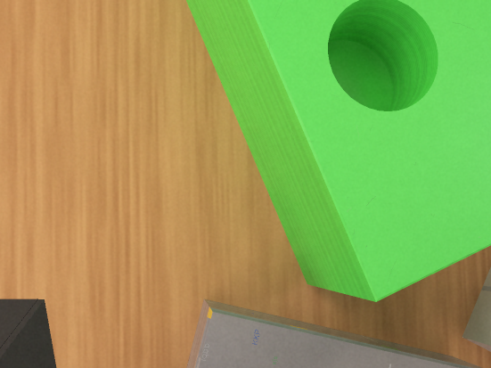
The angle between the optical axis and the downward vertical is 11°.
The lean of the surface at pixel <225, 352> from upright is 90°.
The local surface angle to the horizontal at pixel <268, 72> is 90°.
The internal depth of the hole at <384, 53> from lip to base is 2 centimetres.
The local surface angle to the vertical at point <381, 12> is 0°.
